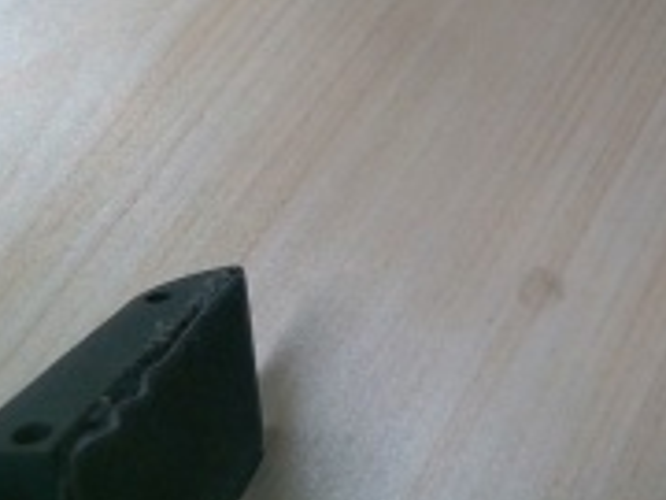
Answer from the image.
From the camera's point of view, is the spot at [623, 250] more than 10 in away? Answer yes or no. -> no
From the camera's point of view, is the spot at [349, 290] more than 10 in away? Answer yes or no. -> no
From the camera's point of view, is the spot at [320, 390] more than 3 in away? Answer yes or no. -> yes
